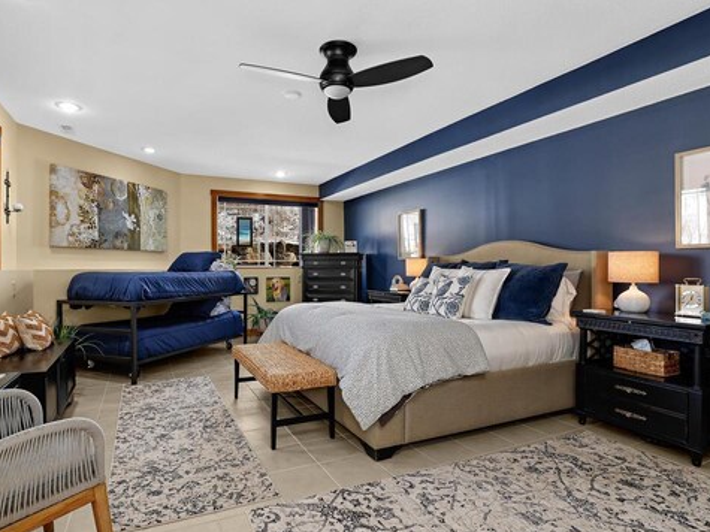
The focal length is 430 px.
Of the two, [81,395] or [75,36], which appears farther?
[81,395]

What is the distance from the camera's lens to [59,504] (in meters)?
1.40

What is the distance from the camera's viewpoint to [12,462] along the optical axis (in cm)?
130

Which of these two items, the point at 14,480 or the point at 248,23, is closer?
the point at 14,480

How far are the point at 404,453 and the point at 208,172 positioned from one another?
5.37 metres

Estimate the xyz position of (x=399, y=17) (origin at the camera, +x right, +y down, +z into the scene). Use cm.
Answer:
(25, -147, 260)

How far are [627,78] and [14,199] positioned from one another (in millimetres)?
5354

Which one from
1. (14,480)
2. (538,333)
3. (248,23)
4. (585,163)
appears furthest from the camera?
(585,163)

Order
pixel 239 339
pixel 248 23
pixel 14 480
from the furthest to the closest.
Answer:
pixel 239 339 > pixel 248 23 > pixel 14 480

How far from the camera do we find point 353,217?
7.83 metres

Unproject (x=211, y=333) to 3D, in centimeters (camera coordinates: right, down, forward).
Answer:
(-179, 84, 519)

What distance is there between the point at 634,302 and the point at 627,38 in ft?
5.75

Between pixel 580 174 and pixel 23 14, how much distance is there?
4280mm

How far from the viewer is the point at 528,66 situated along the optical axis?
130 inches

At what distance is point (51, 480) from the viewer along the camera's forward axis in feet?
4.52

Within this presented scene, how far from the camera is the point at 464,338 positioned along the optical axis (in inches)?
116

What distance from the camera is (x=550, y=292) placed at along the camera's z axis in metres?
3.56

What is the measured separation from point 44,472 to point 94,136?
4.42 metres

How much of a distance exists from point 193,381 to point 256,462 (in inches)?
76.8

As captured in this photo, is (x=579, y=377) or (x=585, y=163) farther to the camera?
(x=585, y=163)

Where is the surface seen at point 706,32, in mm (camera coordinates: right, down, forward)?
(1994, -1337, 2672)

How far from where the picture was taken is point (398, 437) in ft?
8.75

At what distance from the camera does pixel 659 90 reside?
3.17m
